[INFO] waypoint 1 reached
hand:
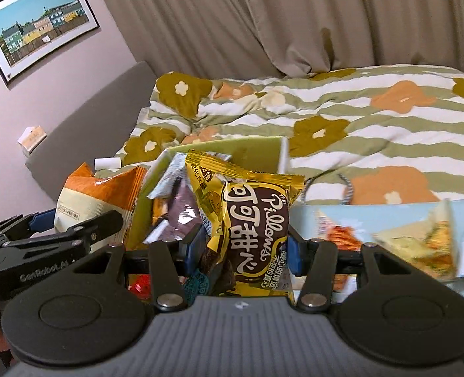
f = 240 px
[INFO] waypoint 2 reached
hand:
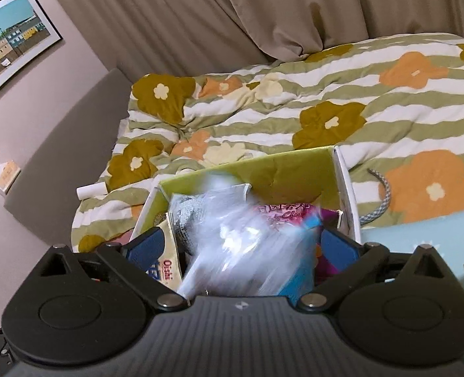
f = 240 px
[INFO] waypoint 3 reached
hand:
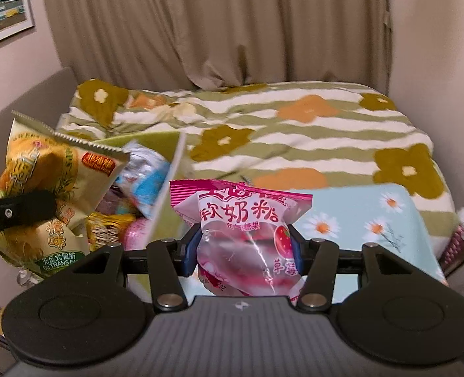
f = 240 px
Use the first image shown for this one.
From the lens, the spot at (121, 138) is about 131.6 centimetres away.
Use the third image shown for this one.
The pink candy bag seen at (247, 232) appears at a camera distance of 11.9 centimetres.
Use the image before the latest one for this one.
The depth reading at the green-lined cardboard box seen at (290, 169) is 27.4 centimetres.
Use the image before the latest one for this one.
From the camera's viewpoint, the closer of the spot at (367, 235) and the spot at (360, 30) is the spot at (367, 235).
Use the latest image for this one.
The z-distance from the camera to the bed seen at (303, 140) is 86.7 centimetres.
